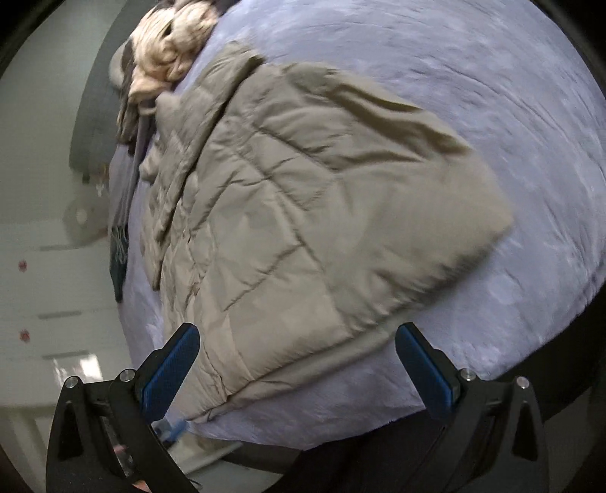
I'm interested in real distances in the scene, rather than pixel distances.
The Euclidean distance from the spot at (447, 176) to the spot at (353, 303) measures 99 mm.
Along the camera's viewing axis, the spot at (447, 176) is 113 mm out.
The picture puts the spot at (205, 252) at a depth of 266 mm.
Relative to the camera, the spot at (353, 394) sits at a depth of 182 mm.
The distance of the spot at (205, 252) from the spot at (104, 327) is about 2240 mm.
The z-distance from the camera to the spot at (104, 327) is 1569 mm.
